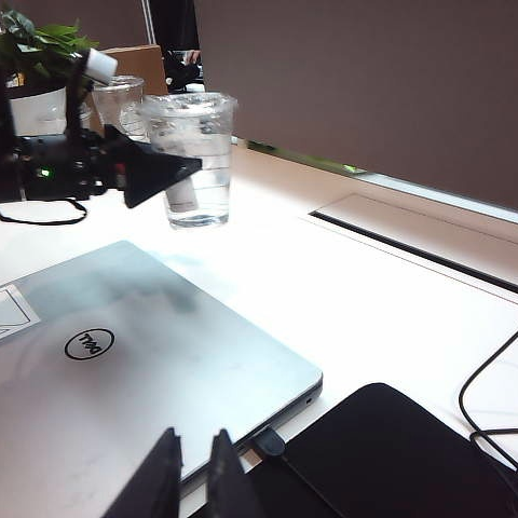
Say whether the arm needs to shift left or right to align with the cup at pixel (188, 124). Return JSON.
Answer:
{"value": "left"}
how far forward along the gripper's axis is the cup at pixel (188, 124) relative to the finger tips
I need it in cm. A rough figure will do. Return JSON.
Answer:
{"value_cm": 36}
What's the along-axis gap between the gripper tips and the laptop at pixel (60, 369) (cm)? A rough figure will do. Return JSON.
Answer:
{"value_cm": 22}
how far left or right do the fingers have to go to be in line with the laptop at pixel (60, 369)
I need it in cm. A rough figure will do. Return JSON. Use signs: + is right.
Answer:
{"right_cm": -14}
